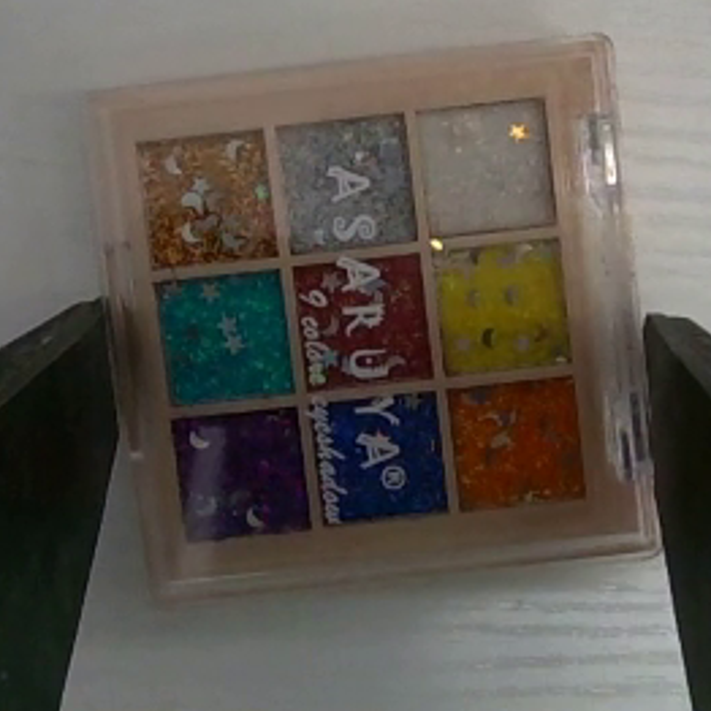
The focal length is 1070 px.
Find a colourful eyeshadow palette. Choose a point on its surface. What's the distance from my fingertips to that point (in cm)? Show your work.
Where the fingertips would meet: pixel (383, 339), depth: about 14.9 cm
Colourful eyeshadow palette: pixel (373, 278), depth: about 14.4 cm
Forward = object depth - fingertip depth = 14.4 - 14.9 = -0.5 cm
Right of the fingertips: about -0.1 cm
Down from the fingertips: about -0.9 cm
Distance = sqrt(forward^2 + right^2 + down^2) = sqrt((-0.5)^2 + (-0.1)^2 + (-0.9)^2) = 1.0 cm
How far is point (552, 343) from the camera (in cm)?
14.6
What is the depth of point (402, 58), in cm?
15.0
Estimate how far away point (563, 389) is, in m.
0.146
